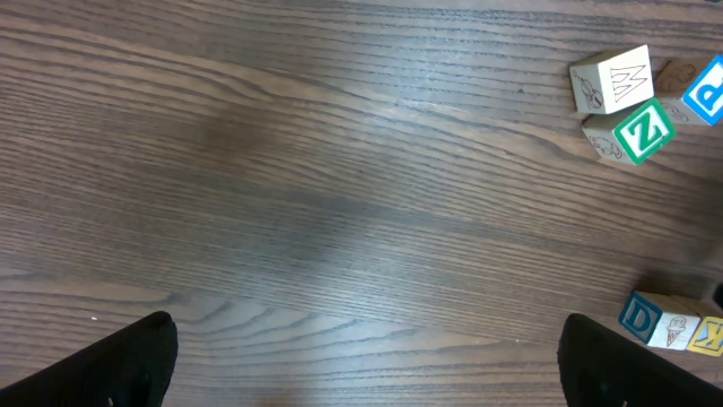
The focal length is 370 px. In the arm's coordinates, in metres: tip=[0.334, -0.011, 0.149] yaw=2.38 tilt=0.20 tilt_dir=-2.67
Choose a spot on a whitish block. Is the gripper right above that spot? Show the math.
Whitish block: pixel (611, 83)
Spot straight below the gripper: (345, 192)
Error right in the picture ≈ 0.151 m
Error up in the picture ≈ 0.071 m
Picture right, in the arm's axes = (cos(yaw), sin(yaw)) = (cos(2.38), sin(2.38)) = (-0.724, 0.690)
Picture up, in the arm's axes = (-sin(yaw), cos(yaw)) = (-0.690, -0.724)
Move = error right × picture right + error up × picture up = 0.151 × (-0.724, 0.690) + 0.071 × (-0.690, -0.724) = (-0.158, 0.053) m
Goal = tip + move = (0.334, -0.011) + (-0.158, 0.053) = (0.176, 0.042) m
Length of the move = √((-0.158)² + 0.053²) = 0.167 m
Lined up (within 0.02 m)? 0.167 ≥ 0.02, so no
